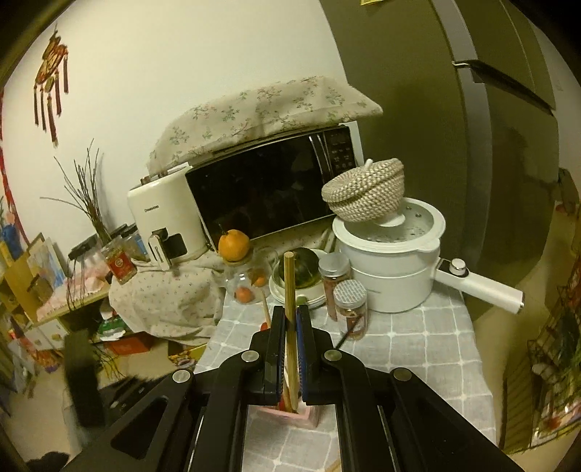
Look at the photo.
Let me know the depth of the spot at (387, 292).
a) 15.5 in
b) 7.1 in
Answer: a)
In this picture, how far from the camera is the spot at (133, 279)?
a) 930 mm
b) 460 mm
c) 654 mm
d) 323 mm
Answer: c)
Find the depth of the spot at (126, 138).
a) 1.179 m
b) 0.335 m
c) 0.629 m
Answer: c)
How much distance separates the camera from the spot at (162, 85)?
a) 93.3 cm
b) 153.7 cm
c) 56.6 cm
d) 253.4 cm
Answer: c)
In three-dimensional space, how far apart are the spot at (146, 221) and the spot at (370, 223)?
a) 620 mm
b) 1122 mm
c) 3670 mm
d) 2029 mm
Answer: a)
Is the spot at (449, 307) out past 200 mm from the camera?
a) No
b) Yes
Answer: b)
